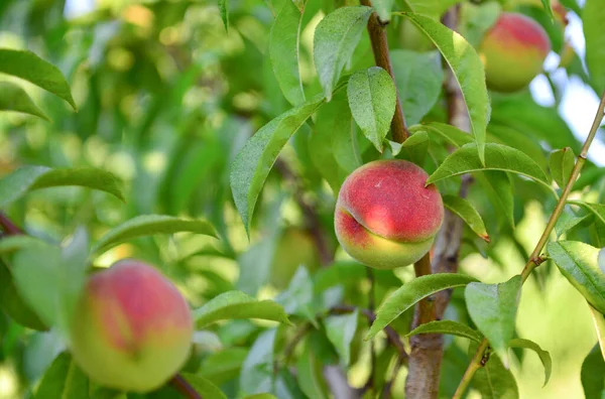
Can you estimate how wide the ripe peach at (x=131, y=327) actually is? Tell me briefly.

It's about 59 millimeters across.

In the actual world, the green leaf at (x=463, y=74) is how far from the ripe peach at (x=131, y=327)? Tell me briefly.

Straight line: 244 millimeters.

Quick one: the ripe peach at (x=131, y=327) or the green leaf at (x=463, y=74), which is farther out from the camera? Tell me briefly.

The green leaf, it's more distant.

